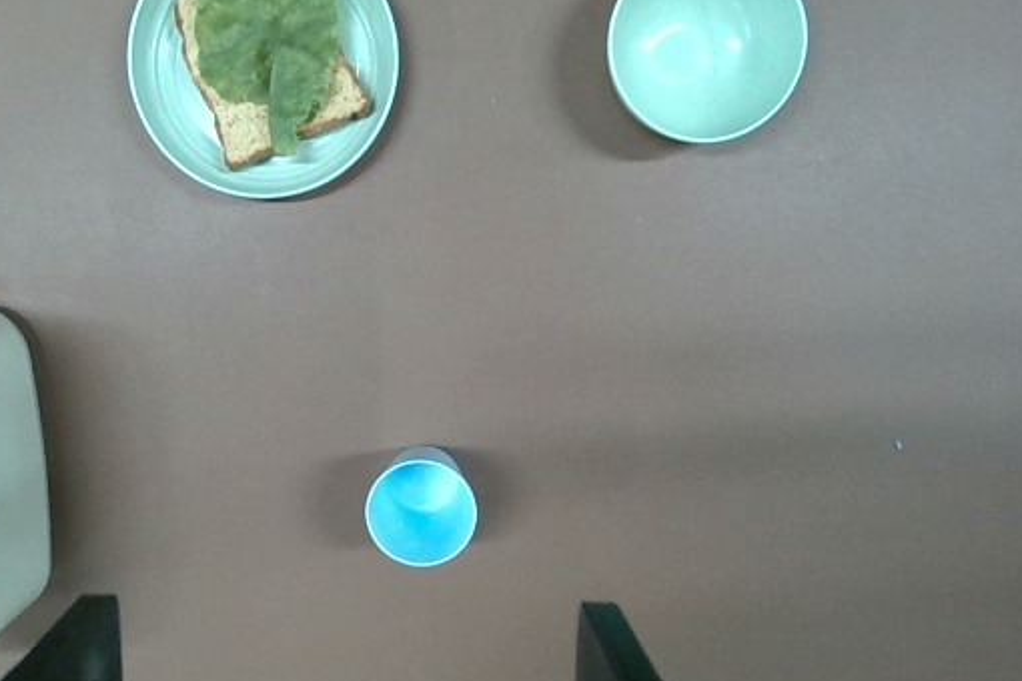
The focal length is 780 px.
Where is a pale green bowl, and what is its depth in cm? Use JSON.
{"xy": [706, 33], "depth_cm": 56.0}
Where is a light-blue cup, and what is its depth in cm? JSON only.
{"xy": [421, 507], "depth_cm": 60.2}
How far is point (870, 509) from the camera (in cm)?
61.5
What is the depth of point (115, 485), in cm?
62.9
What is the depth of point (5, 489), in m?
0.55
